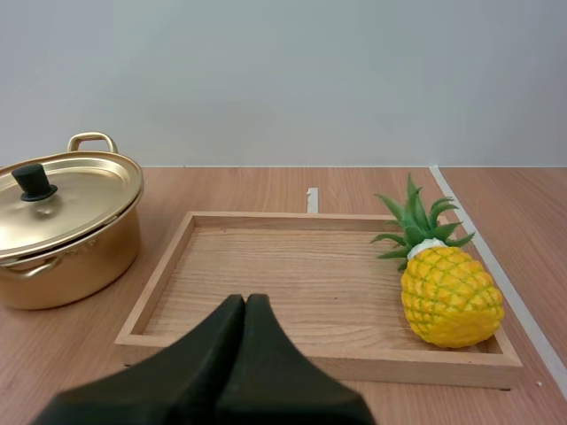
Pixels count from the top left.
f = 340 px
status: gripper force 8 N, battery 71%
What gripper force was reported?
8 N
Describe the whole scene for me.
A shallow wooden tray sits on a wood-grain tabletop, with a yellow pineapple on its right side. A lidded gold pot is at the left, partly cut off by the frame. Dark gripper fingers show at the bottom, and a plain pale wall is behind the table.
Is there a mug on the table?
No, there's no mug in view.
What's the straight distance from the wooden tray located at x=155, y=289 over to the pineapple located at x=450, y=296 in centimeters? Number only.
21.5
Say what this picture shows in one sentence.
A wooden tray with a toy-like pineapple in it sits on a wood-grain table, next to a gold pot with a lid.
